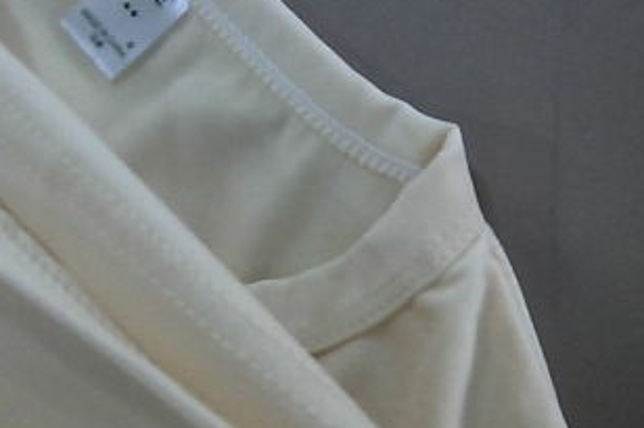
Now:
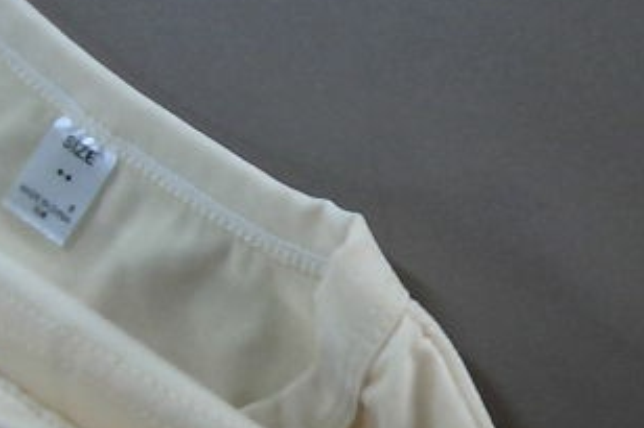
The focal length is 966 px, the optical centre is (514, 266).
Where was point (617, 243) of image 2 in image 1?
out of view
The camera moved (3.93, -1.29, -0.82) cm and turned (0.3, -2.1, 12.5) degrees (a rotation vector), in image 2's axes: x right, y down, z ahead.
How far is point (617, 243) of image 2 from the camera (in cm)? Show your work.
Same point in image 1: out of view, so can't triangulate
Depth by eye ≈ 21.0 cm
